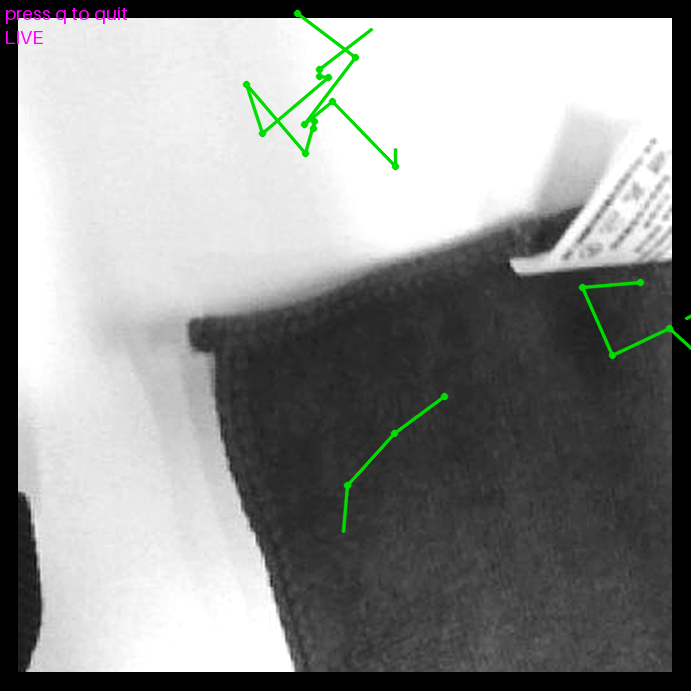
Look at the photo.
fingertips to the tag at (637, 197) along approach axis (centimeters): 3.1
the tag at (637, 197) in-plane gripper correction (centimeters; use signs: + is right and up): (3.9, 4.1)
